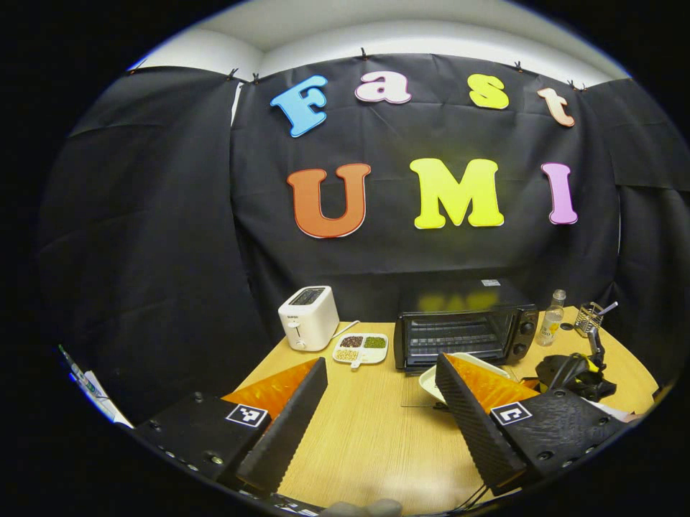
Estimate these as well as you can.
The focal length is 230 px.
Camera-to-bottle located at (552, 327) range? Use a full sentence. Answer: By my estimate, the bottle located at (552, 327) is 0.385 m from the camera.
How far away from the viewer does pixel (238, 208) sit? Tell me briefly. Answer: The image puts pixel (238, 208) at a depth of 0.771 m.
Depth reading at pixel (456, 429)? Tell me briefly. Answer: Pixel (456, 429) appears at a camera distance of 0.270 m.
Give me the depth of pixel (267, 223). Use a full sentence. Answer: In this image, the depth of pixel (267, 223) is roughly 0.790 m.
